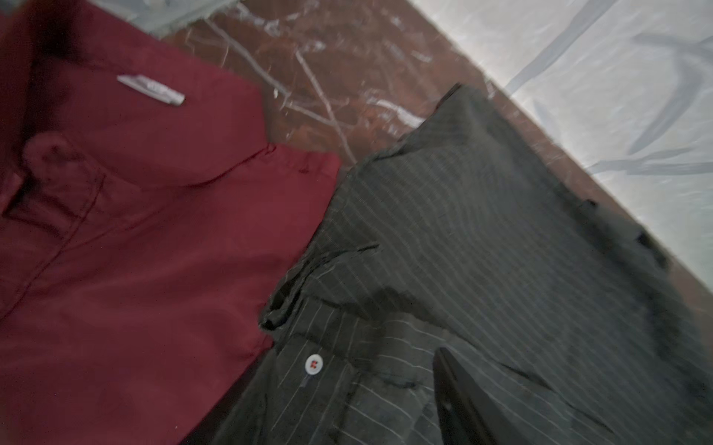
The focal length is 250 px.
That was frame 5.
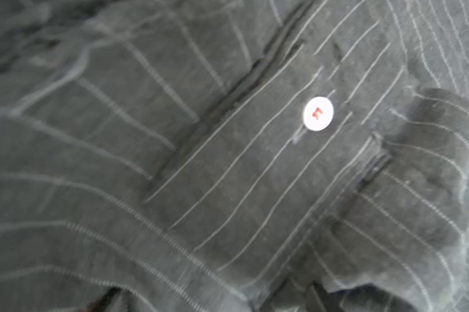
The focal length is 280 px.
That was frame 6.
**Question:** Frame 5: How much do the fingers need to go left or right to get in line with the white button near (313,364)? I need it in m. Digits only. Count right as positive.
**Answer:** -0.027

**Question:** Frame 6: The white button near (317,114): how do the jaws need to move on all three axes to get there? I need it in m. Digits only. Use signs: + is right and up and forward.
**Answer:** +0.039, +0.049, +0.038

